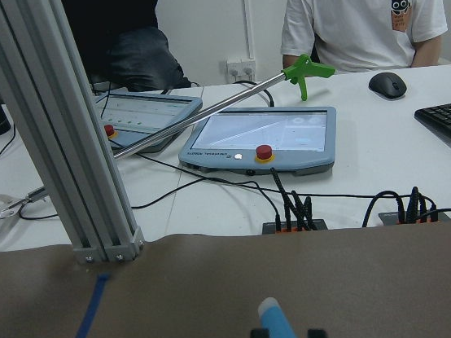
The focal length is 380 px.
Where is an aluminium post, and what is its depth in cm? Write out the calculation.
Pixel: (69, 155)
Edges: (15, 122), (92, 96)
Size in pixels = sqrt((92 - 15)**2 + (122 - 96)**2) = 81 px
Actual size ~ 6.7 cm
Depth = focal length * actual size / size in pixels = 380 * 6.7 / 81 = 31.4 cm
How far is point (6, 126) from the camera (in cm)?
93.6
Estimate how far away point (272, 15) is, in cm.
216.9
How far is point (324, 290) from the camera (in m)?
0.363
